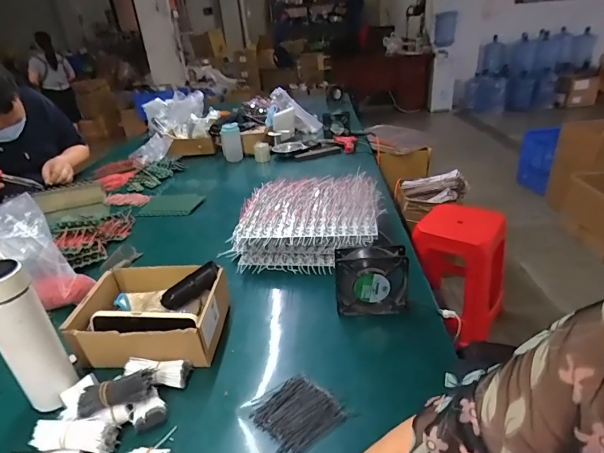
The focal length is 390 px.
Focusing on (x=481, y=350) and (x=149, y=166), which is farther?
(x=149, y=166)

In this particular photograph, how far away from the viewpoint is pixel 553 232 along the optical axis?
2137 millimetres

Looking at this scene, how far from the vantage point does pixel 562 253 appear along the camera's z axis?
207.2cm

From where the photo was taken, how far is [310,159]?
1524mm

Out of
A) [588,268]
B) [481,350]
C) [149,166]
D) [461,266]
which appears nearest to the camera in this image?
[481,350]

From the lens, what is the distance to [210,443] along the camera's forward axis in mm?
498

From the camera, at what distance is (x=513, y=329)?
1.511 m

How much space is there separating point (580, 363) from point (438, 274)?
1692 mm

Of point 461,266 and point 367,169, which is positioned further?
point 461,266

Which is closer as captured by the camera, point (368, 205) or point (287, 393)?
point (287, 393)

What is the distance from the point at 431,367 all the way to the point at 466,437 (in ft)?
0.926

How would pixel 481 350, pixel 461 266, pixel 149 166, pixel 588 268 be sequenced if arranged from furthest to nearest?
1. pixel 588 268
2. pixel 461 266
3. pixel 149 166
4. pixel 481 350

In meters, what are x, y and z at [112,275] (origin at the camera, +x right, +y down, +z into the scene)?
(-0.345, 0.089, 0.703)

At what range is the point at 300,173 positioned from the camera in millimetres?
1543

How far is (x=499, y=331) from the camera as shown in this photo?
1.522 m

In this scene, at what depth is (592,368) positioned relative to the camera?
8.45 inches

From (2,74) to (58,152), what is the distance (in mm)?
360

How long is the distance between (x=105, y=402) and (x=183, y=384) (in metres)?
0.105

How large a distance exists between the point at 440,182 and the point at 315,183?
38.08 inches

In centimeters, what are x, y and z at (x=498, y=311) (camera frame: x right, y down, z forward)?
(77.0, 33.3, 151.5)

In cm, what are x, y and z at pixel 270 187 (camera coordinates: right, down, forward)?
(-8.5, -10.5, 103.3)

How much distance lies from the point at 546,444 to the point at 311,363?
38.0 centimetres

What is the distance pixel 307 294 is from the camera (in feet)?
2.431
